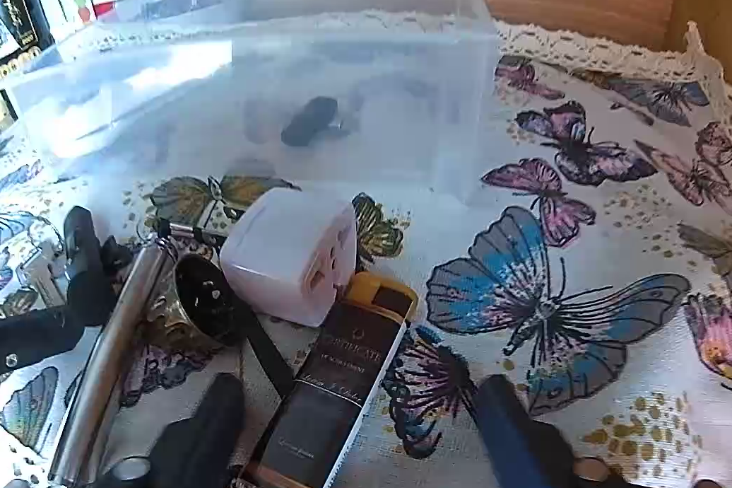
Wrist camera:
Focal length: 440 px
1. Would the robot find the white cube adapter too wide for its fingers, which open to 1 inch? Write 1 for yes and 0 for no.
1
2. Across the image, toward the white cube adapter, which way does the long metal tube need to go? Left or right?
right
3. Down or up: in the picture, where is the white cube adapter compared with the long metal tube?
up
